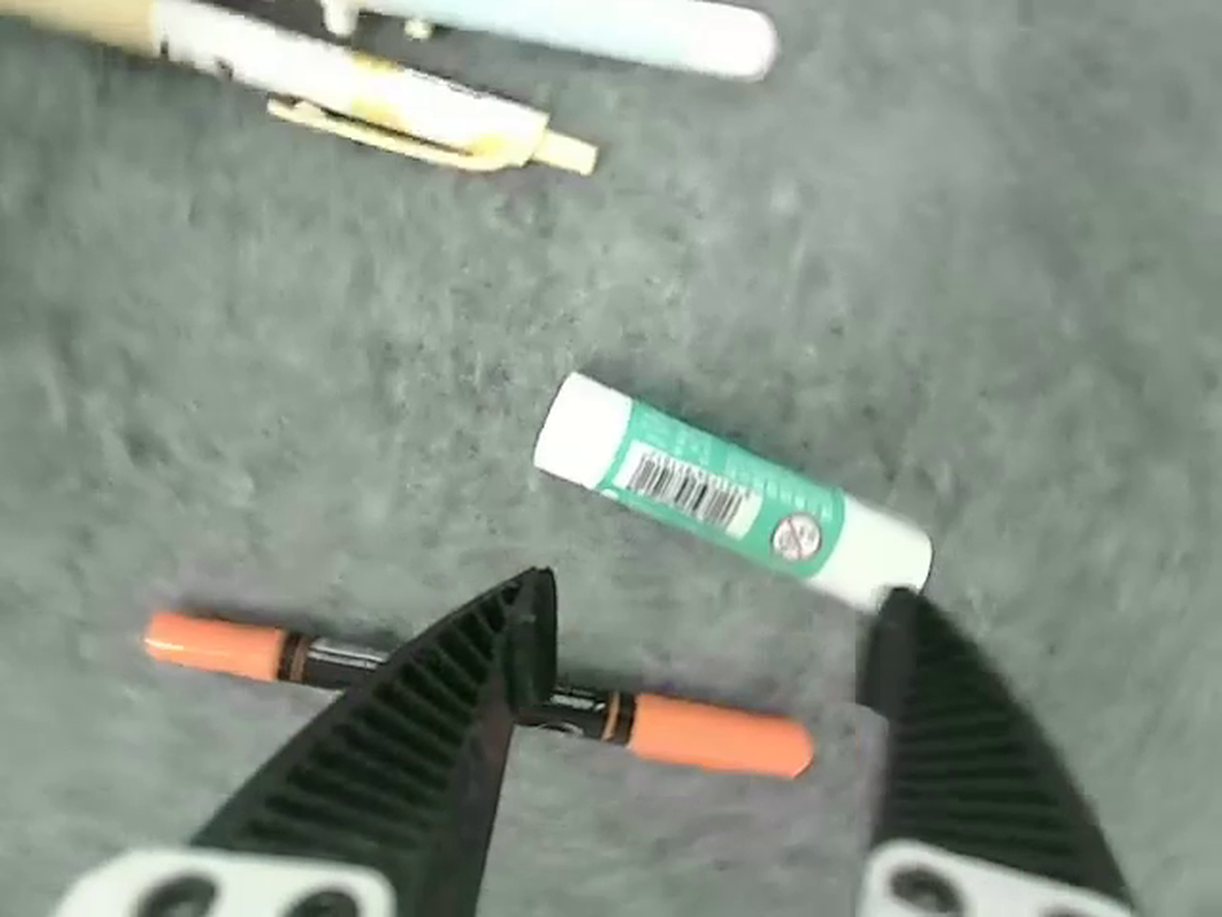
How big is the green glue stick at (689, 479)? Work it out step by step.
Physical size ≈ 8.3 cm
Edges: (549, 416), (923, 584)
Apparent size = √((923 - 549)² + (584 - 416)²) = 410 px
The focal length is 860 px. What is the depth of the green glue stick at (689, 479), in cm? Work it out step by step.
Depth = focal length · physical size / apparent size = 860 · 8.3 / 410 = 17.4 cm
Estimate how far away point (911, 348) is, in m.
0.18
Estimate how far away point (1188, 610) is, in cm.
20.1
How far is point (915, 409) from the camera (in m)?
0.18
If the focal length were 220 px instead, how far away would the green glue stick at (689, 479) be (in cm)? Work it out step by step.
Depth = focal length · physical size / apparent size = 220 · 8.3 / 410 = 4.5 cm
